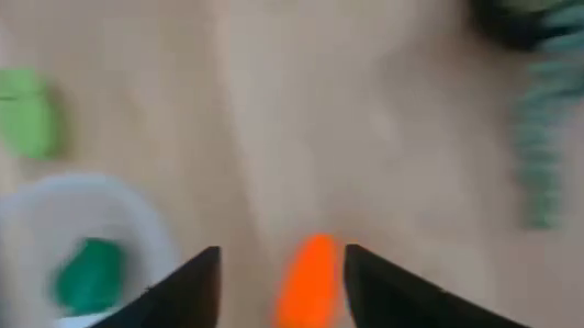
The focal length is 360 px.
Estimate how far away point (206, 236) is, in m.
0.267
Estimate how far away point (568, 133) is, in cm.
21.6
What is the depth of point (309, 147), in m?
0.253
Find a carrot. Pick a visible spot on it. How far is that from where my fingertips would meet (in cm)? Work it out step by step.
Where the fingertips would meet: pixel (282, 259), depth ≈ 10.9 cm
Carrot: pixel (309, 287), depth ≈ 21.8 cm
Ahead = object depth - fingertip depth = 21.8 - 10.9 = 10.9 cm
Right of the fingertips ≈ 2.7 cm
Down from the fingertips ≈ 3.6 cm
Distance = √(ahead² + right² + down²) = √(10.9² + 2.7² + 3.6²) = 11.8 cm
